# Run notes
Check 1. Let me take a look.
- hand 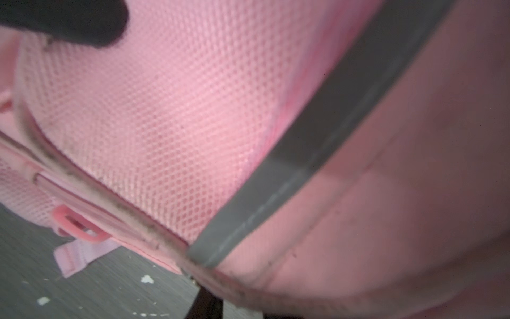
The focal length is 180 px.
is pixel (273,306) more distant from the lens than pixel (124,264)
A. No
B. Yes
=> A. No
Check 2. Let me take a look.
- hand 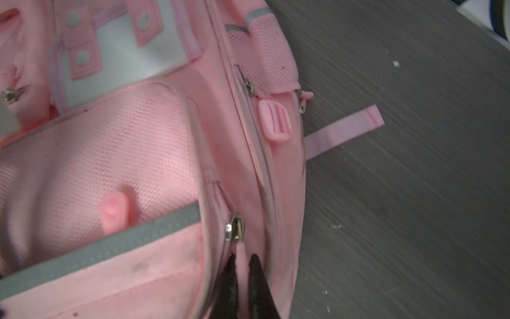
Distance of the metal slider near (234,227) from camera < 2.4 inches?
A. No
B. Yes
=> A. No
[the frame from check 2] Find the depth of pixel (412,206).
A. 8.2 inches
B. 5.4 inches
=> A. 8.2 inches
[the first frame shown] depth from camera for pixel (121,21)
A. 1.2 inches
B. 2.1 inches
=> B. 2.1 inches
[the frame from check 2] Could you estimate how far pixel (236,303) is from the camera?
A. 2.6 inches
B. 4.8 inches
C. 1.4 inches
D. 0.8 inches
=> A. 2.6 inches
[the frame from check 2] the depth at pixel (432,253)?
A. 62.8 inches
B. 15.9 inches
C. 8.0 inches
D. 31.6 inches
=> C. 8.0 inches
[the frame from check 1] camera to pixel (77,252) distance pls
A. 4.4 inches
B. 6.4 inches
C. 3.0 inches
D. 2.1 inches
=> B. 6.4 inches
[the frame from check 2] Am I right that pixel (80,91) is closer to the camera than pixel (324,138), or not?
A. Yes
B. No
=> A. Yes
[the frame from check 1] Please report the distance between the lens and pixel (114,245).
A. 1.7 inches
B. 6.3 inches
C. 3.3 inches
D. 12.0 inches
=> B. 6.3 inches
